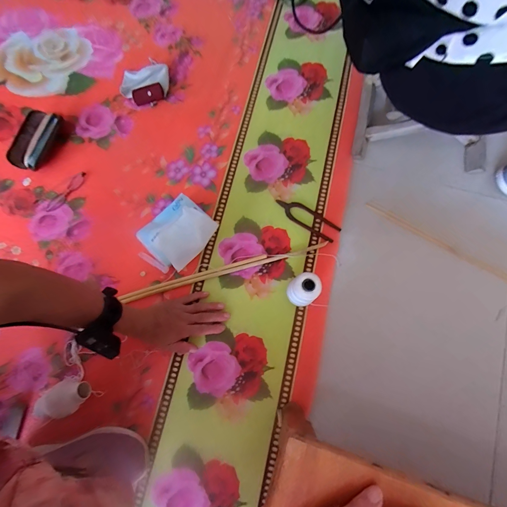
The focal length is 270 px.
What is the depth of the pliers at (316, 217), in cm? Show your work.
Edge pixels: (276, 200), (340, 230)
Real size across the view ≈ 16.1 cm
Apparent size = √((340 - 276)² + (230 - 200)²) = 71 px
Depth = focal length · real size / apparent size = 270 · 16.1 / 71 = 61.2 cm
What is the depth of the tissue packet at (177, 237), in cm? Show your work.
Edge pixels: (202, 209), (154, 257)
Real size across the view ≈ 14.7 cm
Apparent size = √((202 - 154)² + (257 - 209)²) = 68 px
Depth = focal length · real size / apparent size = 270 · 14.7 / 68 = 58.4 cm
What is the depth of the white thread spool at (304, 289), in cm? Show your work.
Edge pixels: (286, 290), (321, 290)
Real size across the view ≈ 6.7 cm
Apparent size = 321 - 286 = 35 px
Depth = focal length · real size / apparent size = 270 · 6.7 / 35 = 51.7 cm
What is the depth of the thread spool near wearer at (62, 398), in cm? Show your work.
Edge pixels: (36, 416), (88, 383)
Real size across the view ≈ 12.0 cm
Apparent size = √((88 - 36)² + (416 - 383)²) = 62 px
Depth = focal length · real size / apparent size = 270 · 12.0 / 62 = 52.3 cm
